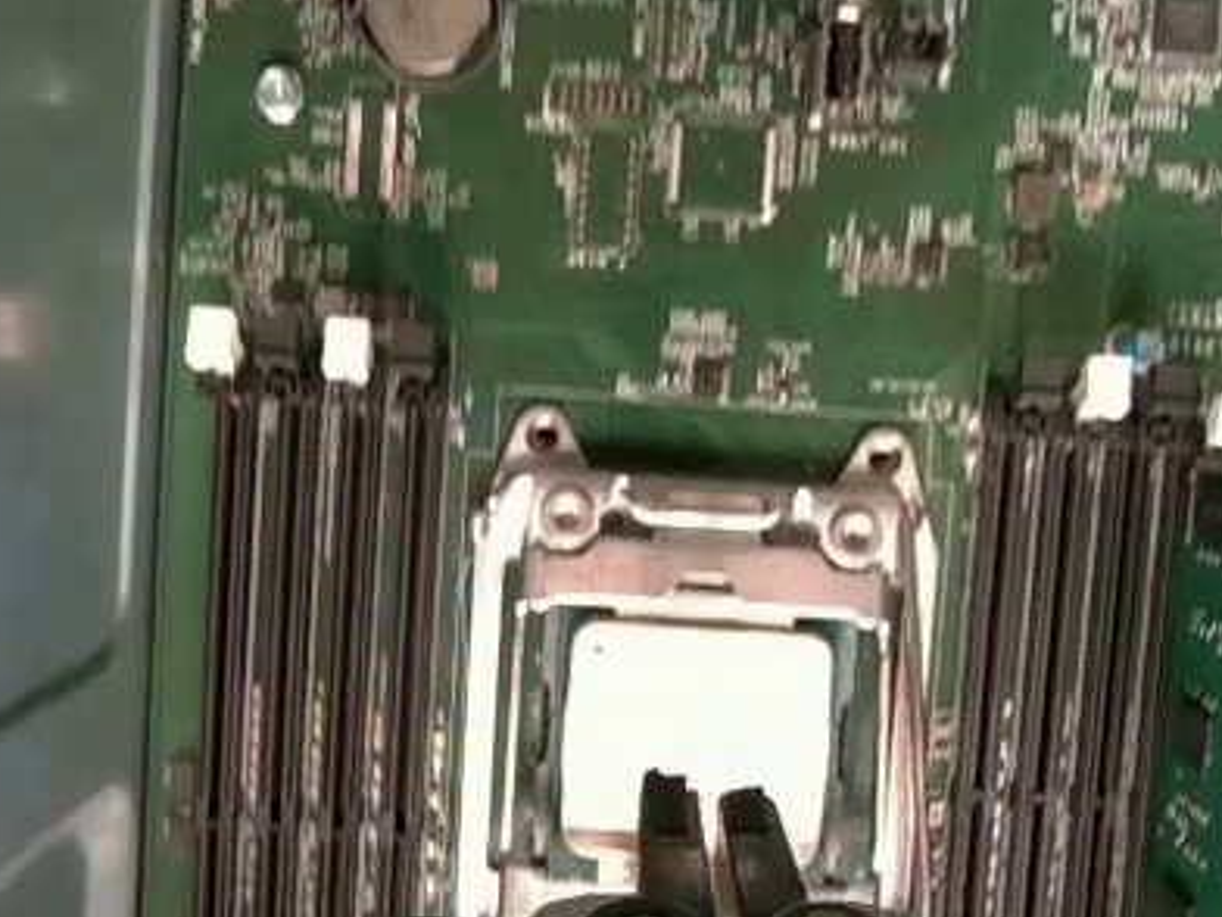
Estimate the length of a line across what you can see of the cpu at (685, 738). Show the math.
Actual size ~ 4.4 cm
Endpoints: (562, 735), (830, 742)
Size in the image = sqrt((830 - 562)**2 + (742 - 735)**2) = 268 px
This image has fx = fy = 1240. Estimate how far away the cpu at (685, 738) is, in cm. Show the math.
Distance = focal length * actual size / size in the image = 1240 * 4.4 / 268 = 20.4 cm
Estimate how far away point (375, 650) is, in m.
0.207
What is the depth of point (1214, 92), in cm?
20.6
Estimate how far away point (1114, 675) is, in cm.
20.6
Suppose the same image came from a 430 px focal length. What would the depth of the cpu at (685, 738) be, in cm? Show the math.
Distance = focal length * actual size / size in the image = 430 * 4.4 / 268 = 7.1 cm
